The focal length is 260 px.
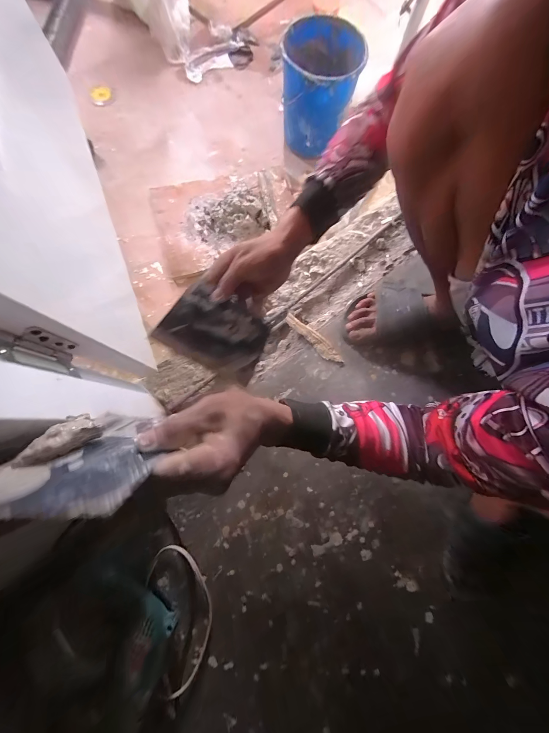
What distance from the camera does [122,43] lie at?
3.384 ft

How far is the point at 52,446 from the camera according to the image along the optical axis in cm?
18.3

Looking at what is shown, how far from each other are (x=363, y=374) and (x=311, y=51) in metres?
1.067

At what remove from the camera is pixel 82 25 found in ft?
3.440

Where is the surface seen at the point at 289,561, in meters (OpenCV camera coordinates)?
(0.026, 0.352, 0.471)

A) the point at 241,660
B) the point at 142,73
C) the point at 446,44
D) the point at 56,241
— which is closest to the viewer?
the point at 446,44

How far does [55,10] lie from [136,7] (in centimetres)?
31.7

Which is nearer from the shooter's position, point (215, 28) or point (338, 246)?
point (338, 246)

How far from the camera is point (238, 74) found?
1.062 metres

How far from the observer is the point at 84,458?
191mm

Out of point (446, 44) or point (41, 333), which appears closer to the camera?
point (446, 44)

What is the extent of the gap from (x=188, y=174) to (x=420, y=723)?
1.585 m

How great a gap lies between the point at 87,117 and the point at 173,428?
1.396 m

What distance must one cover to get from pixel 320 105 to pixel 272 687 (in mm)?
1408

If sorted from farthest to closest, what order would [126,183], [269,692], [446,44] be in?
1. [126,183]
2. [269,692]
3. [446,44]

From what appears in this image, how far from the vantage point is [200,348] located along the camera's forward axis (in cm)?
35.2

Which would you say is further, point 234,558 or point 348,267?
point 348,267

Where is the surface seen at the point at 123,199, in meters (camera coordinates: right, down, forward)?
(-0.529, -0.583, 0.913)

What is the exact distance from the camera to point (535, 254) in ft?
0.722

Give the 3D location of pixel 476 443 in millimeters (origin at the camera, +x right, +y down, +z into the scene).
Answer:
(178, 68, 230)

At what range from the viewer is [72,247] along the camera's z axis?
755 mm

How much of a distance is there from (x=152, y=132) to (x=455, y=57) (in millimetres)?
1187

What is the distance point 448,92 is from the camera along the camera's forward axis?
8.07 inches
